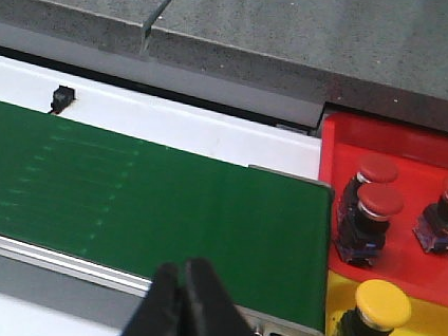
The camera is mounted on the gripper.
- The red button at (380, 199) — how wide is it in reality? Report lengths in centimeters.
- About 3.6 centimeters
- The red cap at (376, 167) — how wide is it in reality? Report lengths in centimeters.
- About 3.5 centimeters
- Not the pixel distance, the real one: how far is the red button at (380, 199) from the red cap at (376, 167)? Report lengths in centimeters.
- About 4.3 centimeters
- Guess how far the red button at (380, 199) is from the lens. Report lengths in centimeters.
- About 44.3 centimeters
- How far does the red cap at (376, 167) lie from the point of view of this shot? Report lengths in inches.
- About 18.7 inches
